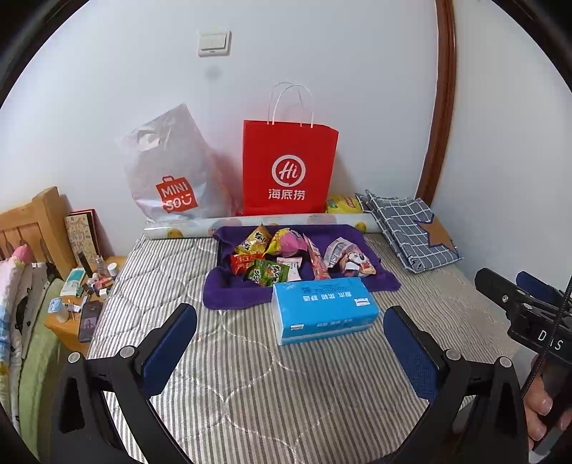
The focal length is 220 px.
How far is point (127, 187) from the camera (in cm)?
55.7
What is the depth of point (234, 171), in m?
0.622
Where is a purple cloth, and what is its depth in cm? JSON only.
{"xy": [228, 292], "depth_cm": 34.4}
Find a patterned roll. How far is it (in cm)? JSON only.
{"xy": [193, 227], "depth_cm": 49.5}
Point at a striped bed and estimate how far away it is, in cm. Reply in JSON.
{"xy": [249, 386], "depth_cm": 24.8}
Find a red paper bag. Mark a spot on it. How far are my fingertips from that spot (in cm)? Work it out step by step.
Where the fingertips would meet: at (290, 300), depth ≈ 13.1 cm
Red paper bag: at (288, 168), depth ≈ 52.7 cm
Ahead = object depth - fingertip depth = 52.7 - 13.1 = 39.6 cm
Right of the fingertips ≈ -0.6 cm
Down from the fingertips ≈ -22.2 cm
Distance = √(ahead² + right² + down²) = √(39.6² + (-0.6)² + (-22.2)²) = 45.4 cm
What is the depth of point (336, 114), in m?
0.580
